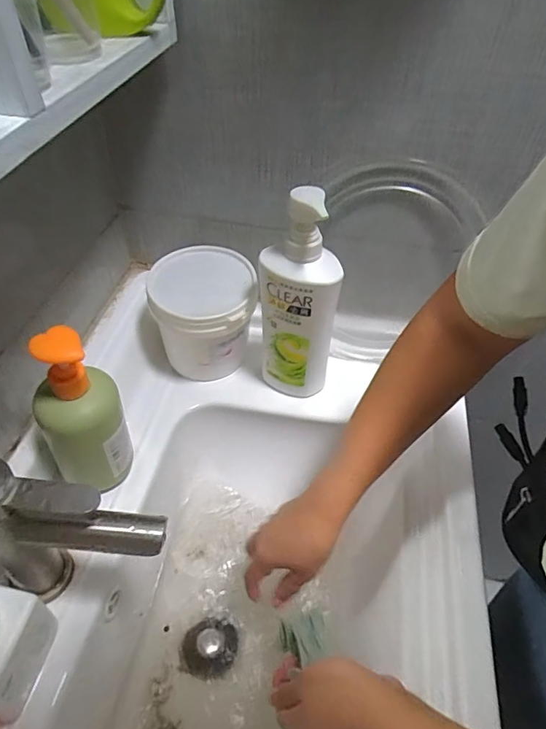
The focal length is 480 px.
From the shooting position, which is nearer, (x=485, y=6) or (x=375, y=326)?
(x=485, y=6)

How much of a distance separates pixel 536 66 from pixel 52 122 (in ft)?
1.364

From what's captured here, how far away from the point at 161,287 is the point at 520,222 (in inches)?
14.71

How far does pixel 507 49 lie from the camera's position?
427 millimetres

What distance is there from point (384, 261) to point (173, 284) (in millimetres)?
256

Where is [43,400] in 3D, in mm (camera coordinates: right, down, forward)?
(-195, 30, 404)

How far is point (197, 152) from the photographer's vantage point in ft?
1.809

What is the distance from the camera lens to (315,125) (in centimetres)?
51.6

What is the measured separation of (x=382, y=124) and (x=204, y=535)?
0.510 m

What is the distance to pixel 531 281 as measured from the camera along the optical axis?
28.7 centimetres

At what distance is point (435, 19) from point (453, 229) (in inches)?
8.15

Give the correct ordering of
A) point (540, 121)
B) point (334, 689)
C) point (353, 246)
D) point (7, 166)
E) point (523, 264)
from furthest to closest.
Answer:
1. point (353, 246)
2. point (540, 121)
3. point (334, 689)
4. point (523, 264)
5. point (7, 166)

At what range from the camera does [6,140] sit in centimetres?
25.8

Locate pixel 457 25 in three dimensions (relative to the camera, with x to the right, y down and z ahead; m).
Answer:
(0.162, -0.298, 0.421)

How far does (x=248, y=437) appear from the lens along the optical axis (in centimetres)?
60.3

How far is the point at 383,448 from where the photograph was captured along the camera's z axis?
407 millimetres

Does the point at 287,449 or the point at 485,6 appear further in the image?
the point at 287,449

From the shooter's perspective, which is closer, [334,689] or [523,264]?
[523,264]

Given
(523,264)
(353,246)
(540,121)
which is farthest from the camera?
(353,246)

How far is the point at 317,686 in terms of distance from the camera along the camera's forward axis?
0.356m

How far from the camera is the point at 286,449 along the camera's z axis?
1.987 feet

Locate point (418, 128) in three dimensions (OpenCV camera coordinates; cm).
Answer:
(14.7, -23.8, 48.4)

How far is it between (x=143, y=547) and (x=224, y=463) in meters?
0.263
